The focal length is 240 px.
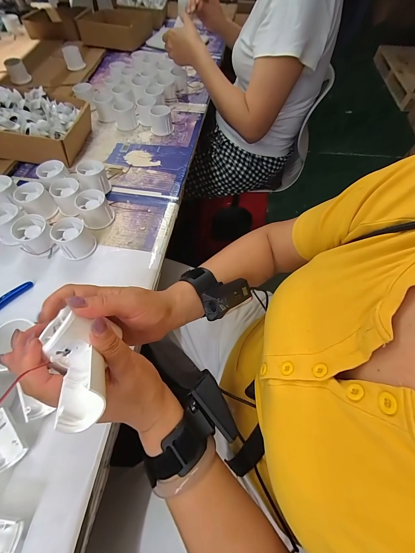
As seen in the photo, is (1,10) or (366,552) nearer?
(366,552)

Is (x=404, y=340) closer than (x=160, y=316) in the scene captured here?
Yes

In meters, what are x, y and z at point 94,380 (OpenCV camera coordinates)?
(-0.091, 0.082, 0.204)

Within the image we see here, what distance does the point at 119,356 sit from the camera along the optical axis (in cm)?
22.1

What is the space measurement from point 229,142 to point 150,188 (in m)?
0.394

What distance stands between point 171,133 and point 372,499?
2.213ft

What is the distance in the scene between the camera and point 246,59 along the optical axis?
21.42 inches

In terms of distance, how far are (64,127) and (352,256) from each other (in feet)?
2.107

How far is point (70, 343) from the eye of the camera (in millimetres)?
213

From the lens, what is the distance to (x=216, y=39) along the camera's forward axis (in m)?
0.859

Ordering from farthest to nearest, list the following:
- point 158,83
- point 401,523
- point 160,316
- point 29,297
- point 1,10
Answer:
point 1,10 > point 158,83 > point 29,297 > point 160,316 > point 401,523

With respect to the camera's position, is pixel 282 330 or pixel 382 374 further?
pixel 282 330

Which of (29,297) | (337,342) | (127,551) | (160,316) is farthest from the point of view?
(127,551)

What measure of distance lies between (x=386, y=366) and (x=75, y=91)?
0.845 metres

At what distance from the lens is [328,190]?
149.1 cm

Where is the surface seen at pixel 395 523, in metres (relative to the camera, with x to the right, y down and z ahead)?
(0.105, 0.137, 0.156)

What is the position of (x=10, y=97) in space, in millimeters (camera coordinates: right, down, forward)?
(-448, -410, 492)

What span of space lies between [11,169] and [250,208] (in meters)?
0.765

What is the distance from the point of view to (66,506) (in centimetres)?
27.7

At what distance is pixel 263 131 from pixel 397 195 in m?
0.476

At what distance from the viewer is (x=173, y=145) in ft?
1.829

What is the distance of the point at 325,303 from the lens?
0.778 feet

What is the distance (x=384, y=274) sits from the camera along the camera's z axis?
196 millimetres
